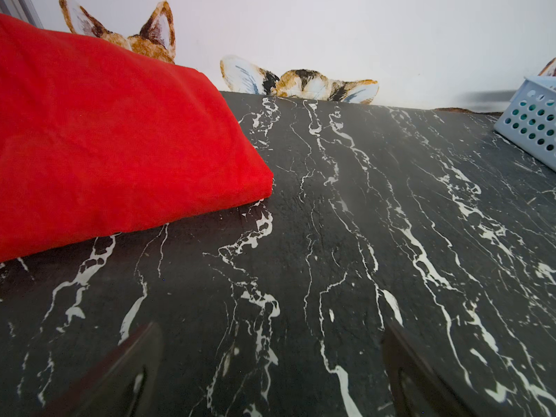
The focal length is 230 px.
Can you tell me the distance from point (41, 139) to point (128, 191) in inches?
2.90

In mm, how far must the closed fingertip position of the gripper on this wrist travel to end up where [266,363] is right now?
74

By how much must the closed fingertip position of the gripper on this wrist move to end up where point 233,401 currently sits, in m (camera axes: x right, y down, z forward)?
(-0.024, 0.058, 0.043)

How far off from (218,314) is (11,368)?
11.7 centimetres

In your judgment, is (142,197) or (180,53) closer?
(142,197)

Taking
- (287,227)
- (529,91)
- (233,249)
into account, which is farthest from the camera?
(529,91)

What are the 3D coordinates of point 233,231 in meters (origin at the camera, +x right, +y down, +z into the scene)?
(-0.041, 0.019, 0.213)

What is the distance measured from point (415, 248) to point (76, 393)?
10.02 inches

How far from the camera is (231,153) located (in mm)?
219

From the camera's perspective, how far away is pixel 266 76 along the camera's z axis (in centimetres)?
39.2

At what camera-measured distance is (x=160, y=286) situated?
17.3cm

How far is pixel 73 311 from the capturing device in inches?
6.08

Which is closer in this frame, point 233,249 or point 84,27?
point 233,249

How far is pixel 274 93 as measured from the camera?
41.5 cm

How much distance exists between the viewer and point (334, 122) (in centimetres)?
36.9

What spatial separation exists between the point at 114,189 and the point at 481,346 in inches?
11.74

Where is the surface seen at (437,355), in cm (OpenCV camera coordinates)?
(11.5, 9.9, 17.3)

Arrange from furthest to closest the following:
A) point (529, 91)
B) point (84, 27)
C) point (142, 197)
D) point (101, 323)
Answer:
point (529, 91)
point (84, 27)
point (142, 197)
point (101, 323)

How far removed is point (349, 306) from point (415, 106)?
445 mm

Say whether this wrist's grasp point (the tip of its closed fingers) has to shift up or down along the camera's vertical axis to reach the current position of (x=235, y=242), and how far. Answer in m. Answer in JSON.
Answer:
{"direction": "up", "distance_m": 0.021}

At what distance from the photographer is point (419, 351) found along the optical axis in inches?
3.06

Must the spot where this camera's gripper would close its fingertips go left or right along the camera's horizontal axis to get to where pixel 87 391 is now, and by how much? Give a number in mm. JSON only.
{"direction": "left", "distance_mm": 48}

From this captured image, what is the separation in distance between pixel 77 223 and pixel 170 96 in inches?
5.28

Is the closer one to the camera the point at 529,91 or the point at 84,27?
the point at 84,27

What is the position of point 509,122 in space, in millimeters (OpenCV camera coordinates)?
(399, -139, 408)

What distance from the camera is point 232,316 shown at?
0.17 m

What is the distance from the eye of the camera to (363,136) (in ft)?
1.16
